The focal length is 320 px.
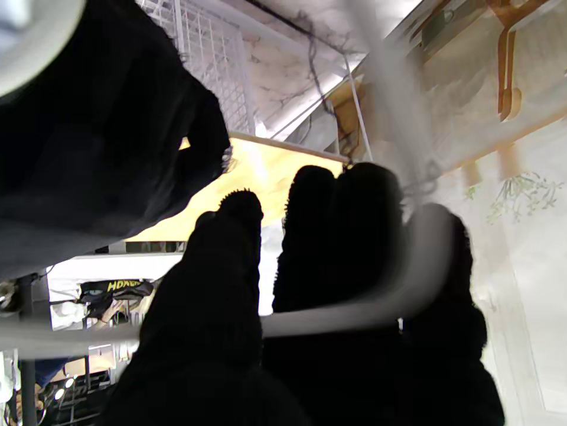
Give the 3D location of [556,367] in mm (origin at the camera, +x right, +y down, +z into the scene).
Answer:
(338, 191, 376)

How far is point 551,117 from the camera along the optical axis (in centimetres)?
42.5

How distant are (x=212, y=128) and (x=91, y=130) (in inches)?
2.81

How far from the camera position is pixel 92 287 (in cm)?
192.4

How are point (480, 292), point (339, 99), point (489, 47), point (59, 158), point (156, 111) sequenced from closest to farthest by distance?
point (59, 158) → point (156, 111) → point (480, 292) → point (489, 47) → point (339, 99)

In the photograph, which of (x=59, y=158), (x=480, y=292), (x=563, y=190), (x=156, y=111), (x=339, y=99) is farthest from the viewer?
(x=339, y=99)

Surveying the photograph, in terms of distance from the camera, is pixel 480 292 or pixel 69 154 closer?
pixel 69 154

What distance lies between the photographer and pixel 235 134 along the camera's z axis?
28.4 cm

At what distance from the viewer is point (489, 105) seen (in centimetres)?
50.8

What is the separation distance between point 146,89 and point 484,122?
21.45 inches

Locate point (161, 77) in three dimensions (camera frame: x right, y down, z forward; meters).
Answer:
(-0.047, -0.052, 0.128)

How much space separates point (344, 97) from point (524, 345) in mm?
691

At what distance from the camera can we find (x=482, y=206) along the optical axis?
0.49 m

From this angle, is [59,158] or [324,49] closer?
[59,158]

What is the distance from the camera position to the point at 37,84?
0.10 metres

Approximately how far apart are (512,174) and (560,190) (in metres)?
0.07

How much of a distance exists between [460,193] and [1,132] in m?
0.57

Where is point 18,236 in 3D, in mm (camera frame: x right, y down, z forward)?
(-86, 8, 106)

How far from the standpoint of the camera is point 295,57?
461 mm

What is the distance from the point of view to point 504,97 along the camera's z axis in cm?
48.8

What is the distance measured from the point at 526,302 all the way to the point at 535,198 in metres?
0.14

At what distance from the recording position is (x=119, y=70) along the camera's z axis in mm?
115

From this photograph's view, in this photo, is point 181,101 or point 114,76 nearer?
point 114,76
